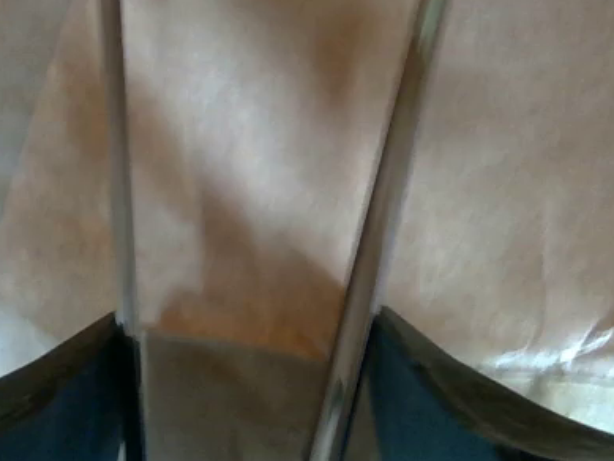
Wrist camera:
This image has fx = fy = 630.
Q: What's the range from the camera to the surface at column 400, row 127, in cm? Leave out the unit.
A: 15.3
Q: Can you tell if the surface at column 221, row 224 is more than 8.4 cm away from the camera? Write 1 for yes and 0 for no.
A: 1
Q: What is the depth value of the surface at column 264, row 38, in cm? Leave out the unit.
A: 15.1
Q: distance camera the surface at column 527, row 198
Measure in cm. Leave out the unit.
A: 16.2
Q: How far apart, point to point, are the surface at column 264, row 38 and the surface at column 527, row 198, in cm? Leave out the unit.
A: 7.7
